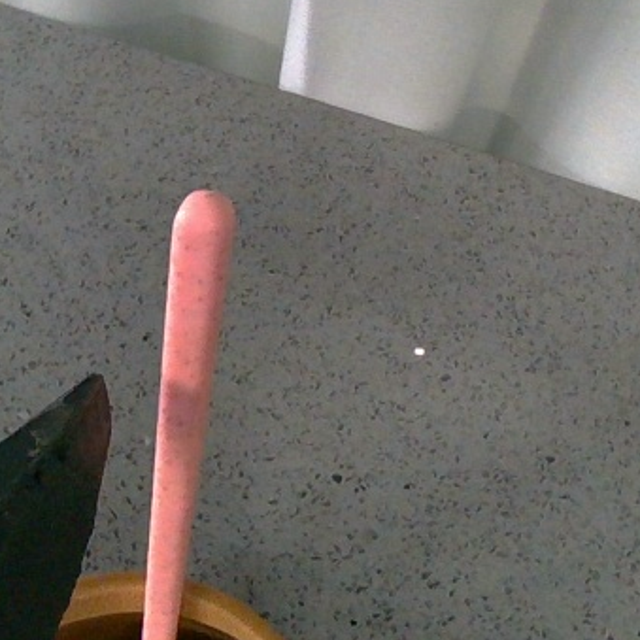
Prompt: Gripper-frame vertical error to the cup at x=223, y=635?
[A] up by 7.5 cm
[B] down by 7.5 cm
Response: B

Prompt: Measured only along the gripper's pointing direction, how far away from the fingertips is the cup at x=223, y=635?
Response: 1.2 cm

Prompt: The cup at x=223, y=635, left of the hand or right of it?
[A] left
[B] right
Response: A

